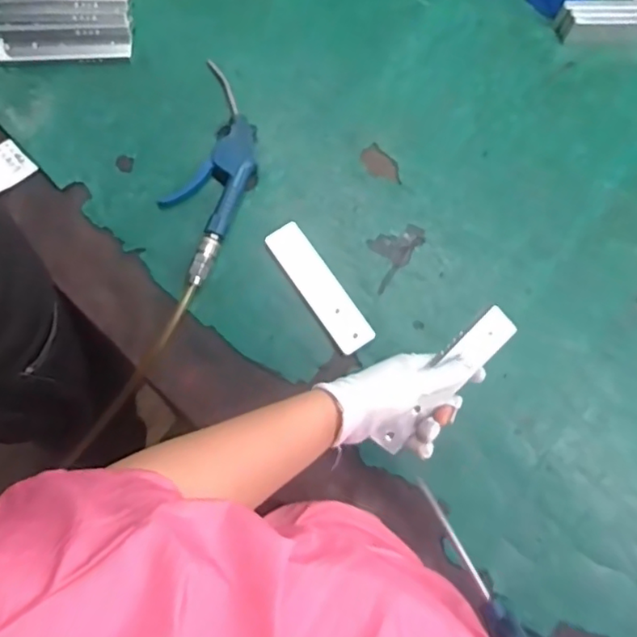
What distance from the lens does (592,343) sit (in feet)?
2.102

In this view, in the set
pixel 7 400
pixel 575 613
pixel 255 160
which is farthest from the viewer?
pixel 255 160

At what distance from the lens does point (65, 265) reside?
2.119 feet

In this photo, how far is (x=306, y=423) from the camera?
1.561 ft

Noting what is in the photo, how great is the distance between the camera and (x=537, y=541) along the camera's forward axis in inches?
23.11

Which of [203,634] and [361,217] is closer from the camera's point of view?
[203,634]

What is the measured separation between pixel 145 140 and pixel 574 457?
1.913 feet

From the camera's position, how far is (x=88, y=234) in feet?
2.185

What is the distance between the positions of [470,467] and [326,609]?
37.6cm

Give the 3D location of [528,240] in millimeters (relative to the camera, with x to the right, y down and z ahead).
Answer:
(234, -87, 671)

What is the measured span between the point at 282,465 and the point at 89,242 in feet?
1.168

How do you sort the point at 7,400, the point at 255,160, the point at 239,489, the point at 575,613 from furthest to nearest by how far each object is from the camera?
the point at 255,160
the point at 7,400
the point at 575,613
the point at 239,489

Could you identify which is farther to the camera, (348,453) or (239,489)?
(348,453)

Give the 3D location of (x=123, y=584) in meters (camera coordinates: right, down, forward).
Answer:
(-0.075, 0.102, 0.232)

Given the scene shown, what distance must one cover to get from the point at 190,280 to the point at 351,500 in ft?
0.916

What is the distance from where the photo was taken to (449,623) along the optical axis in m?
0.306

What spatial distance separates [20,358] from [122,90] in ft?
1.109

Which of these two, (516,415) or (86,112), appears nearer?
(516,415)

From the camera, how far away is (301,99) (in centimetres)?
71.9

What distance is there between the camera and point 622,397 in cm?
62.7

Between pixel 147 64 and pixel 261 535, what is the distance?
629mm

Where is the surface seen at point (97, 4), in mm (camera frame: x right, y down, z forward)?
(-263, -373, 715)

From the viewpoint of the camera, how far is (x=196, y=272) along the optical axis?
63.8 centimetres
